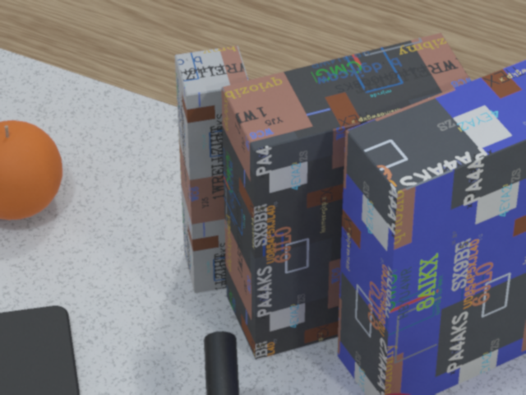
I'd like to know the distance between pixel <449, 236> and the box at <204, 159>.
0.19 m.
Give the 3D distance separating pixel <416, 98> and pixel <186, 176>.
0.18 m.
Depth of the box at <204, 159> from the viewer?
1.36 m.
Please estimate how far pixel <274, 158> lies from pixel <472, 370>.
0.23 m.
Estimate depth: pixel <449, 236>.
1.28 m.
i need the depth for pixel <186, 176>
1.39 m.
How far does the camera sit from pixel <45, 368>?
1.40 m.
